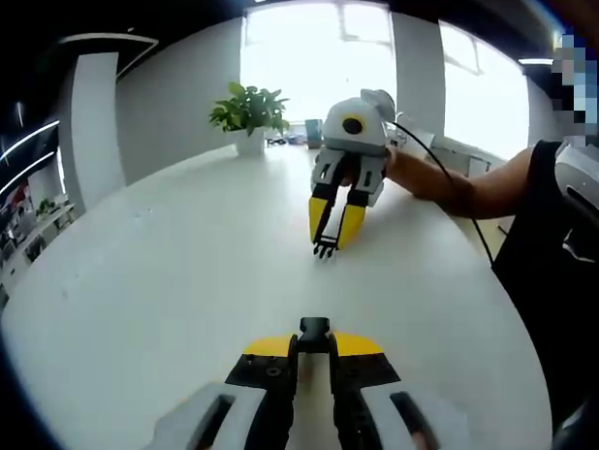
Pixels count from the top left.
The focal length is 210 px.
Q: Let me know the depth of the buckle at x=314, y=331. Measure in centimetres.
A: 11.5 centimetres
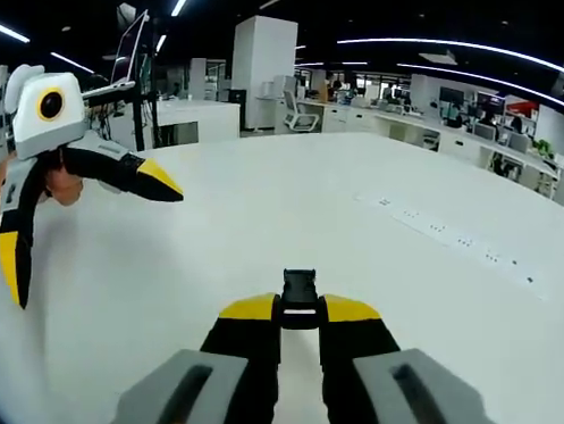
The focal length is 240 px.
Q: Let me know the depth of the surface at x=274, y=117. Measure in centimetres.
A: 459.6 centimetres
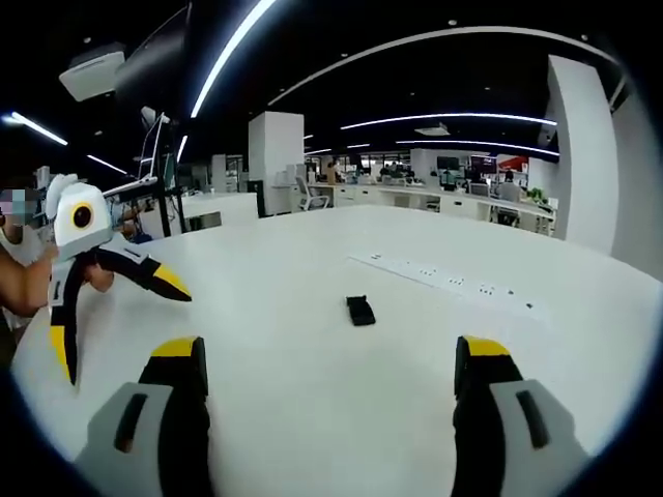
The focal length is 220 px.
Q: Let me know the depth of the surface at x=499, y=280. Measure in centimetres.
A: 23.0 centimetres
